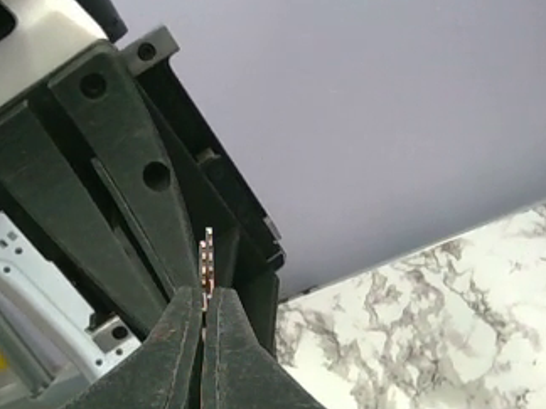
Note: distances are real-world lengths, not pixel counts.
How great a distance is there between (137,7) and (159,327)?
633 mm

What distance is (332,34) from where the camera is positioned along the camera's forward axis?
2.383 feet

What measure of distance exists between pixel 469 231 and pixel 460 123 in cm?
12.8

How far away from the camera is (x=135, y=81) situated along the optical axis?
20.4cm

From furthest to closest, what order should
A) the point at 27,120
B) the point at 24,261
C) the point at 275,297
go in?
the point at 24,261, the point at 275,297, the point at 27,120

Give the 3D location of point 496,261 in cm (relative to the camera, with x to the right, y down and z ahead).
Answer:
(24.4, 6.3, 73.6)

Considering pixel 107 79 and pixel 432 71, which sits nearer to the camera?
pixel 107 79

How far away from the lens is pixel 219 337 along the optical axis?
0.354ft

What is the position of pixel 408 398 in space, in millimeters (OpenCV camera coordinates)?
(127, 182, 626)

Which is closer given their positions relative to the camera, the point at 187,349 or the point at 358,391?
the point at 187,349

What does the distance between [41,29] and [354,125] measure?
599 millimetres

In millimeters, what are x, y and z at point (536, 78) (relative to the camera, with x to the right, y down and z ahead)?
(300, -144, 772)

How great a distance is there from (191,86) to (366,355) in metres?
0.35

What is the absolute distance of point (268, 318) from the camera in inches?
8.54

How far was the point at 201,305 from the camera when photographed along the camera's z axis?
13.1 centimetres

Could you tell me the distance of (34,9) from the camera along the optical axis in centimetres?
20.5

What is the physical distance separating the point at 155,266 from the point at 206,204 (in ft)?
0.13

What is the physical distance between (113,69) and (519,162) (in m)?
0.71

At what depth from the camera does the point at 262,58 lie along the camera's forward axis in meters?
0.73

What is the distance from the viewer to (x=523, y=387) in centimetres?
58.7

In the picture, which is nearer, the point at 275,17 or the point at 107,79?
the point at 107,79

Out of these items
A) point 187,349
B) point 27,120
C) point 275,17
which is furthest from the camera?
point 275,17

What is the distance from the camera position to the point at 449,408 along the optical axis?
599 mm
